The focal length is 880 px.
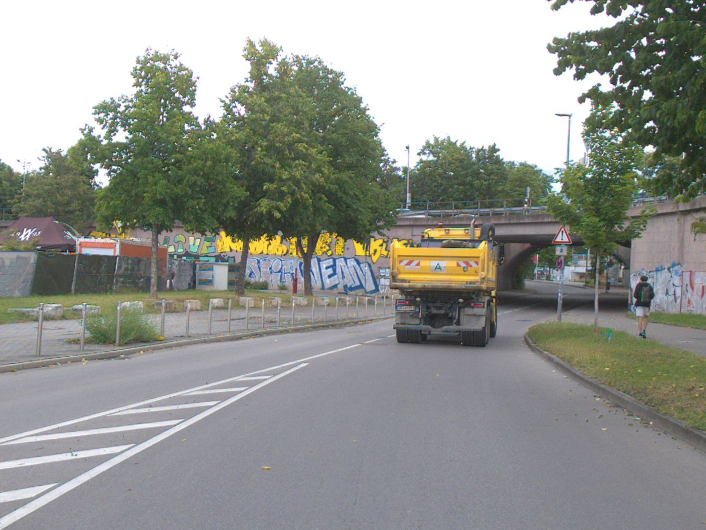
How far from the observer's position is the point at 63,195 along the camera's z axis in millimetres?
67899

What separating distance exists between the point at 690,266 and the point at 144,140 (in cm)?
2709

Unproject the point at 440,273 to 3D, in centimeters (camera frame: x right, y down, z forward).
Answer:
(227, 22, 2320)

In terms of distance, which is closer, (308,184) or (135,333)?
(135,333)

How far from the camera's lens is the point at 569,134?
35044mm

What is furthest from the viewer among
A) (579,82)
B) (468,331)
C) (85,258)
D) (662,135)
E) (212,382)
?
(85,258)

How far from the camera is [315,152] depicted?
4438 cm

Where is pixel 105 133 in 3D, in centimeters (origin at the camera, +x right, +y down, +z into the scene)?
(-1006, -511, 3533)

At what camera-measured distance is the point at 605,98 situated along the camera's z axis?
1242cm

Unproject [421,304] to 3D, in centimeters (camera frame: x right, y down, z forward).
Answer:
(183, 99, 2367)

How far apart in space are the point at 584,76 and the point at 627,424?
4.72 m

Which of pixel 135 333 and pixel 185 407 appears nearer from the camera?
pixel 185 407

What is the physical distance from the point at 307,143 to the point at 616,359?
97.8ft

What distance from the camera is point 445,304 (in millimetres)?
23602

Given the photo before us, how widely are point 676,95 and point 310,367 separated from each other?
773cm

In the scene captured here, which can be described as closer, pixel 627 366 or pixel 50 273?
pixel 627 366

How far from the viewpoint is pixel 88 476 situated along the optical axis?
671 cm

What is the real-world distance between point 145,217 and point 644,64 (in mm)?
28829

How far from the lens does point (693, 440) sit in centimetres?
944

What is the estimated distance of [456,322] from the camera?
23.9 metres

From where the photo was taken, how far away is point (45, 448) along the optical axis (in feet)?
25.4

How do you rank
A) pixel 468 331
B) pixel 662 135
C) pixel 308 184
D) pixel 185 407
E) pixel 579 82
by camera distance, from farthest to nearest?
pixel 308 184 > pixel 468 331 > pixel 579 82 > pixel 662 135 > pixel 185 407

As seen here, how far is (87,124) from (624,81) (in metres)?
26.1
